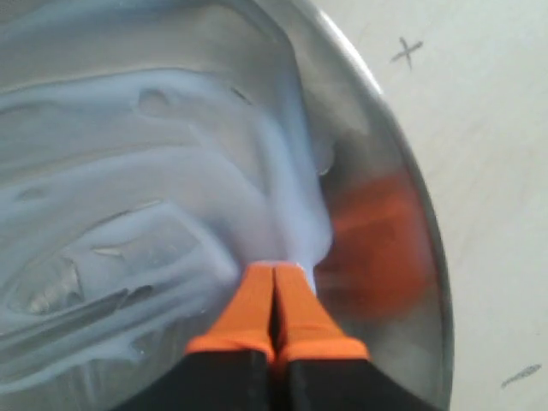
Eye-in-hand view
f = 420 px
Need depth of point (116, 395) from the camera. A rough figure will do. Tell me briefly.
Measured from the camera, point (116, 395) is 12 cm away.
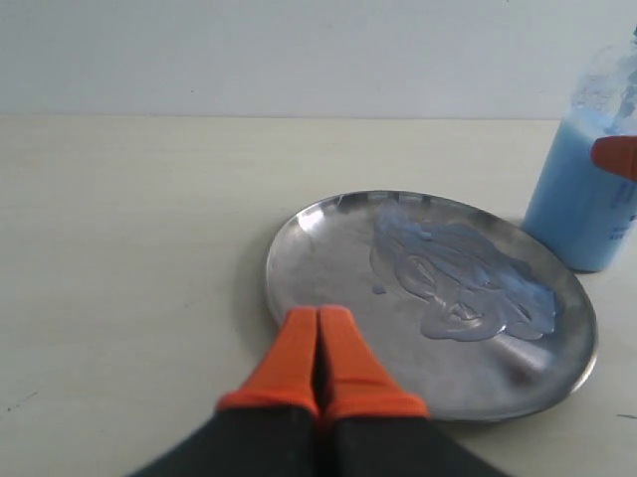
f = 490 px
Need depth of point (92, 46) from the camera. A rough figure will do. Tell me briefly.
Measured from the camera, point (92, 46) is 58 cm away.
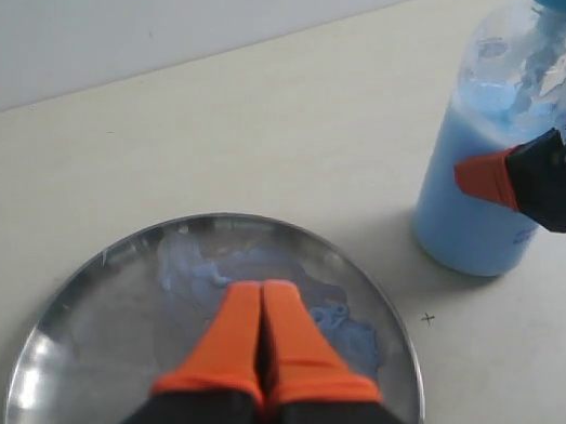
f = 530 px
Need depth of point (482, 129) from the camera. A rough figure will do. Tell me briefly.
Measured from the camera, point (482, 129) is 31 cm away.
